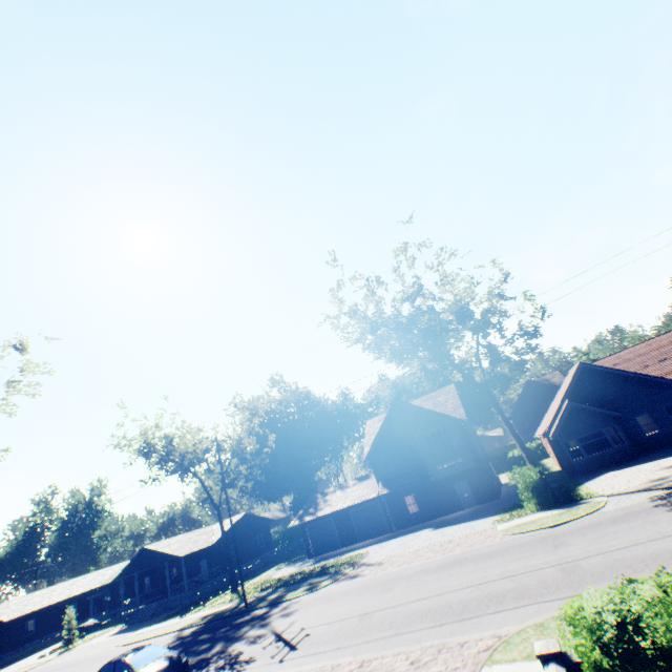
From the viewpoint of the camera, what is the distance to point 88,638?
35.8m

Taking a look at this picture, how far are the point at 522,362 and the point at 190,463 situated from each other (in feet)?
105

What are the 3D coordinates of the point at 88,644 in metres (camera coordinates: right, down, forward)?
(-24.06, 29.98, 32.69)

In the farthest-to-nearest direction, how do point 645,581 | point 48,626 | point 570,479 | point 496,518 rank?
point 48,626 → point 570,479 → point 496,518 → point 645,581

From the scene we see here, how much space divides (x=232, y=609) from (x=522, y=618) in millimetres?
22322

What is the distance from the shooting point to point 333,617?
15.1 m

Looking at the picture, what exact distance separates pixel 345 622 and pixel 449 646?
20.7ft

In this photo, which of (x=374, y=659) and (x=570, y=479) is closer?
(x=374, y=659)

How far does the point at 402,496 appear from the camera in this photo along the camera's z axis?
32.4 m

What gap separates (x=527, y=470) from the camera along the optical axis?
69.2 ft

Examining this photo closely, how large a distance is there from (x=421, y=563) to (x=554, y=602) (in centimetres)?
995

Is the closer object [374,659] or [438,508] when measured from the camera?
[374,659]

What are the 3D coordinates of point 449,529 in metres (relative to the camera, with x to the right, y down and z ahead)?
(8.16, 13.87, 24.06)

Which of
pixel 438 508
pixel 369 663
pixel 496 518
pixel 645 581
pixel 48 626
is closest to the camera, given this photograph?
pixel 645 581

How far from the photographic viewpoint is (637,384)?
87.7 feet

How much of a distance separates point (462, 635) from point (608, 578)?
15.4 ft

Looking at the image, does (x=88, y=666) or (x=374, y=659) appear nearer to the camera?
(x=374, y=659)

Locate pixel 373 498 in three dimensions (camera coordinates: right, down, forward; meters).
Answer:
(3.72, 16.19, 33.53)

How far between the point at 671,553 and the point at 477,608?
5.98m

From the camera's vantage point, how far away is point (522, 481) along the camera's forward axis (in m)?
20.2

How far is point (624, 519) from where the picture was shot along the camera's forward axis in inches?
550

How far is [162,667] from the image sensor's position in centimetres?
1388

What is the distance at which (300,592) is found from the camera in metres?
21.4
